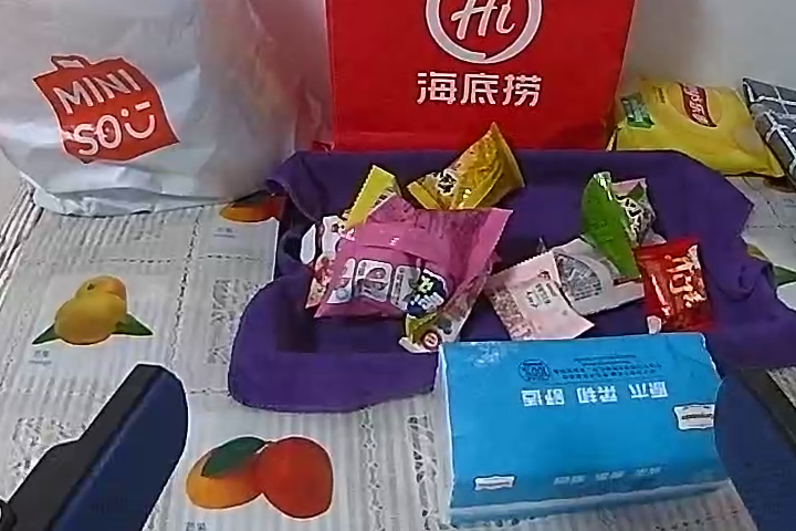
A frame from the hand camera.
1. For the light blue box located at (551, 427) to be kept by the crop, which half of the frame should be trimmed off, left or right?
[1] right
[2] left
2
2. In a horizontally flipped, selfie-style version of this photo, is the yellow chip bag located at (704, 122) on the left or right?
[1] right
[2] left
2
